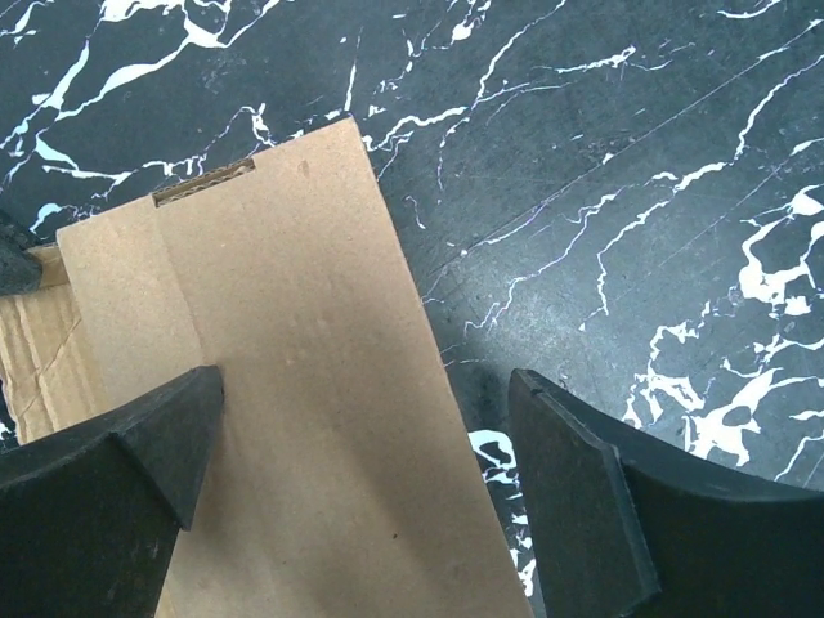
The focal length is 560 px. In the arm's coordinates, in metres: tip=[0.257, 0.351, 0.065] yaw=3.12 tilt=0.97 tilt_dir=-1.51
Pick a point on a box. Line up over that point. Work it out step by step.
Box: at (319, 335)
Spot straight below the gripper: (360, 380)
Error right in the picture ~ -0.011 m
Error up in the picture ~ 0.012 m
Picture right, in the arm's axes = (cos(yaw), sin(yaw)) = (cos(3.12), sin(3.12)) = (-1.000, 0.022)
Picture up, in the arm's axes = (-sin(yaw), cos(yaw)) = (-0.022, -1.000)
Move = error right * picture right + error up * picture up = -0.011 * (-1.000, 0.022) + 0.012 * (-0.022, -1.000) = (0.011, -0.012) m
New position = tip + move = (0.257, 0.351) + (0.011, -0.012) = (0.268, 0.339) m
Distance to move = sqrt(0.011**2 + (-0.012)**2) = 0.016 m
Lined up before moving (within 0.02 m)? 0.016 < 0.02, so yes
